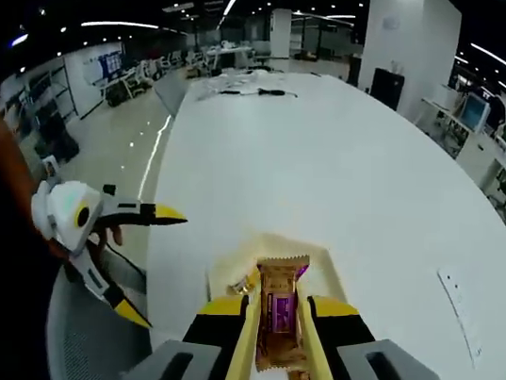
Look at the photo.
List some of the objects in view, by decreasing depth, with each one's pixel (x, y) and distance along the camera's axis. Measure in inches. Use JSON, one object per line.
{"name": "computer monitor", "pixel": [228, 60], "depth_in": 157.2}
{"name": "black office chair", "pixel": [354, 68], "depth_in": 100.1}
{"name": "black office chair", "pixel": [387, 86], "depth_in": 73.9}
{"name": "gray mesh chair", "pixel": [171, 90], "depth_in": 33.0}
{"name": "cream plastic tray", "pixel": [321, 278], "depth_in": 12.4}
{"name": "brown wrapped snack", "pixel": [278, 345], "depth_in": 4.2}

